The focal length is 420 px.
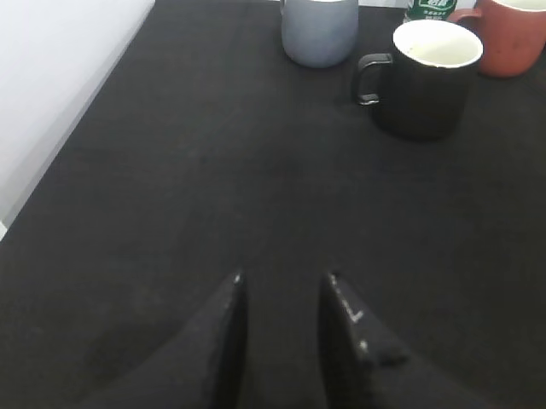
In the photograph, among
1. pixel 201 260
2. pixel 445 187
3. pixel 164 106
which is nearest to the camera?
pixel 201 260

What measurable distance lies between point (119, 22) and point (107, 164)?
9.83 inches

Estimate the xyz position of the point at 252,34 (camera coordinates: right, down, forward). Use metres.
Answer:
(-0.028, -0.205, 0.553)

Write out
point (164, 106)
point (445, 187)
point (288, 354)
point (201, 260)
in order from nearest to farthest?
point (288, 354)
point (201, 260)
point (445, 187)
point (164, 106)

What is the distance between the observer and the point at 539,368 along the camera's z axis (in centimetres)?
27.3

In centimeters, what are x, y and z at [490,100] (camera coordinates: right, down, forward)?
(23.7, -9.8, 46.2)

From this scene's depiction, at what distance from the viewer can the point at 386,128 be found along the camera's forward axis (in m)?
0.430

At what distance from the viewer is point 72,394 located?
0.855 feet

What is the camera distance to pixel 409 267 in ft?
1.051

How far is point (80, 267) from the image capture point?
0.319 meters

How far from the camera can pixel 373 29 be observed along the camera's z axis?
563 millimetres

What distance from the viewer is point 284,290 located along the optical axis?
0.307 metres

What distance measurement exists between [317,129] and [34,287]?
0.282 metres

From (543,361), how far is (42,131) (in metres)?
0.475

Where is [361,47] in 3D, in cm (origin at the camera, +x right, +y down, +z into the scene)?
(11.1, -18.1, 53.3)

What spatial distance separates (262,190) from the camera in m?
0.371

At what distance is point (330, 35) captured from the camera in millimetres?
475

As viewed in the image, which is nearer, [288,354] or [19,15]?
[288,354]

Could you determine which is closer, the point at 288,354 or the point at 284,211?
the point at 288,354

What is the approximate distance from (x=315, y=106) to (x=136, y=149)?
7.48 inches

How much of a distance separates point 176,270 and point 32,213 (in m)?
0.138

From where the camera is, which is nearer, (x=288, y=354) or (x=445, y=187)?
(x=288, y=354)

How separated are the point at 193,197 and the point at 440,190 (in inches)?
8.59
